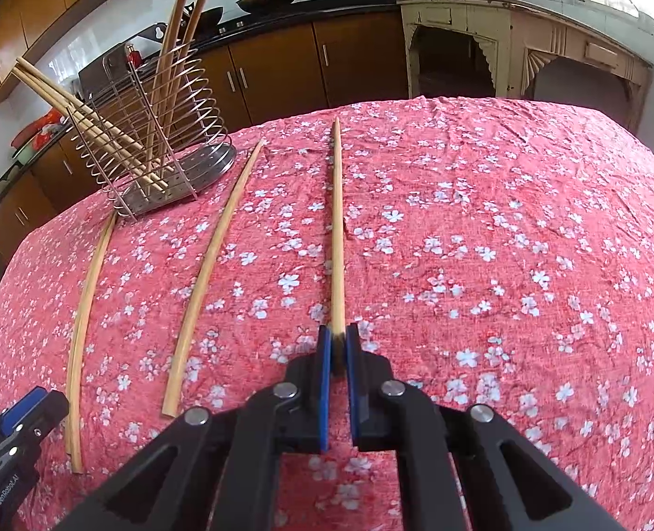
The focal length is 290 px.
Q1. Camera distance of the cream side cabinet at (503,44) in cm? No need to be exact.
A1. It's about 40 centimetres away.

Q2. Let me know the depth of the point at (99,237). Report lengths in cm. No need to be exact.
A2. Somewhere near 24 centimetres.

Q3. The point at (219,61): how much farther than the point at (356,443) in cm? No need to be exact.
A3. 87 centimetres.

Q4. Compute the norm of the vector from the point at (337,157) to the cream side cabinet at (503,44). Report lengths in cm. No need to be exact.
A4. ~59 centimetres

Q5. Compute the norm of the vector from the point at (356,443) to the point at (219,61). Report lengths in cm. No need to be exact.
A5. It's about 135 centimetres.

